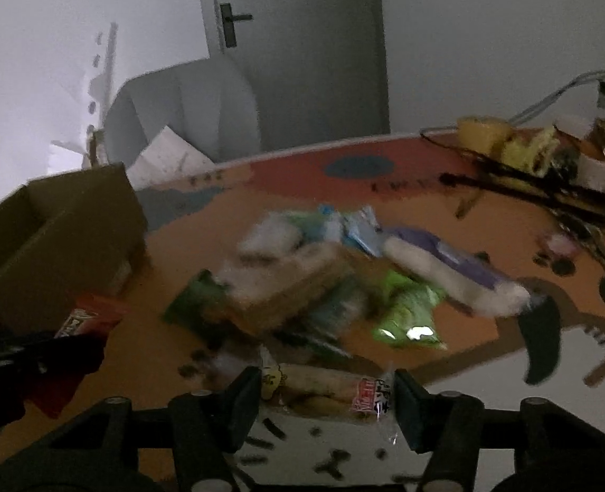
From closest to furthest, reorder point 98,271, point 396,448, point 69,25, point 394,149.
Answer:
1. point 396,448
2. point 98,271
3. point 394,149
4. point 69,25

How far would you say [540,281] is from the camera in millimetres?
270

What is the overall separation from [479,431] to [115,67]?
209.3 centimetres

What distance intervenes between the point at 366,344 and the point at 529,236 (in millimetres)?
202

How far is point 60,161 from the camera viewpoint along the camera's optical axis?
1.57 meters

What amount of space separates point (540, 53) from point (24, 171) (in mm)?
2368

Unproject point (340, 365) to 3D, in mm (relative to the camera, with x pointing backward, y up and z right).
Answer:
(-232, -73, 23)

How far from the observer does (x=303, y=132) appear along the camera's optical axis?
2.03 meters

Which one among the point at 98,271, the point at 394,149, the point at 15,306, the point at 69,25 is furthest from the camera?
the point at 69,25

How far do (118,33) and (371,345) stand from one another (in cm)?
199.9

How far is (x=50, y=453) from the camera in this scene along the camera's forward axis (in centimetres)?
5.6

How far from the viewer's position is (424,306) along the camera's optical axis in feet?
0.76

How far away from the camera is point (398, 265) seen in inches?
11.98

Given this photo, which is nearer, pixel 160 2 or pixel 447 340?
pixel 447 340

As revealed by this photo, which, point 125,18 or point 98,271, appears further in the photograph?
point 125,18

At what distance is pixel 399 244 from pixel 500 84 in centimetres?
99.0

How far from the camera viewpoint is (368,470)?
0.17 metres

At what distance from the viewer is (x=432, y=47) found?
134.6 centimetres

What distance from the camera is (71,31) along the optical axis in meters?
1.52

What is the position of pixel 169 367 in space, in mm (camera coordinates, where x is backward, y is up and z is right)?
(-250, -81, -92)

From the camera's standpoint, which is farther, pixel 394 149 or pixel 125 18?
pixel 125 18

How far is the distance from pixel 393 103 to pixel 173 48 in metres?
1.14

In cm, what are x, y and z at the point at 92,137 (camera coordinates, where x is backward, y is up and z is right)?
(-163.4, 53.0, -99.7)
